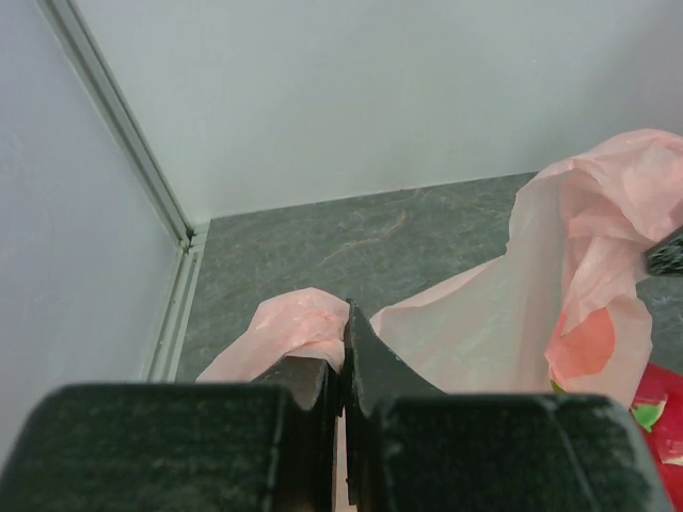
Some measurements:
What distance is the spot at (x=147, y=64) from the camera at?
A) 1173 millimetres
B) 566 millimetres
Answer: B
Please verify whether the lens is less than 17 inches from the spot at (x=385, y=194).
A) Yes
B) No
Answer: B
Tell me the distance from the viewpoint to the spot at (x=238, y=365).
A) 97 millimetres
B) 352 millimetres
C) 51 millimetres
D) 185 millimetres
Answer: A
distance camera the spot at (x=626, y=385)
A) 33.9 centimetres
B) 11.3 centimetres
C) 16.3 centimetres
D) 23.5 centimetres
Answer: D
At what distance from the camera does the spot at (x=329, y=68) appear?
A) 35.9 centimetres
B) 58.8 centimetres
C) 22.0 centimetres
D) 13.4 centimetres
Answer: B
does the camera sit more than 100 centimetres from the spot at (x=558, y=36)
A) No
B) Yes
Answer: A
